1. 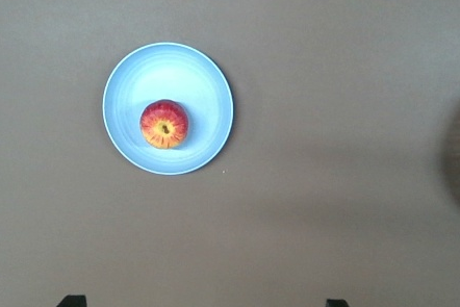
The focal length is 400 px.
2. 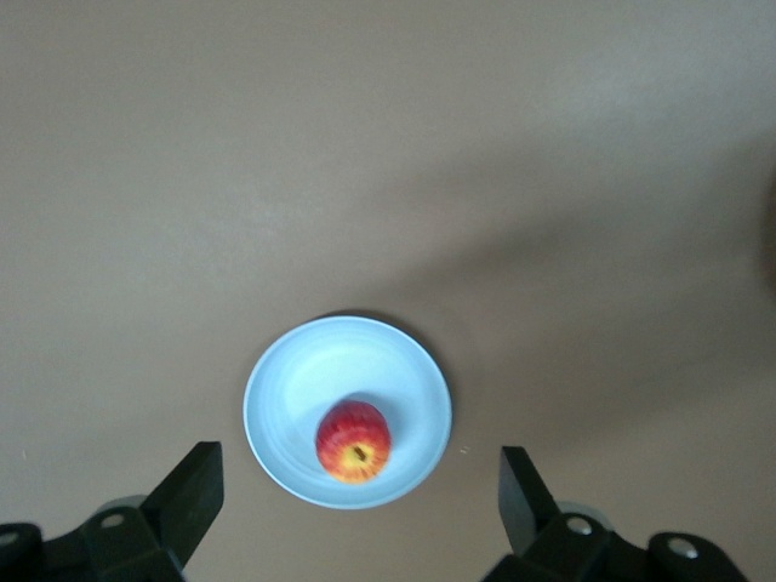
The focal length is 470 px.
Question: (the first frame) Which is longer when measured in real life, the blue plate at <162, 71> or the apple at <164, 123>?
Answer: The blue plate

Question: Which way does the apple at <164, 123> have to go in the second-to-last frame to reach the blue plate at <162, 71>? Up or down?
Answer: Up

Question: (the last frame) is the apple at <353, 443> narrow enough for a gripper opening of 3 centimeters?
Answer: Nope

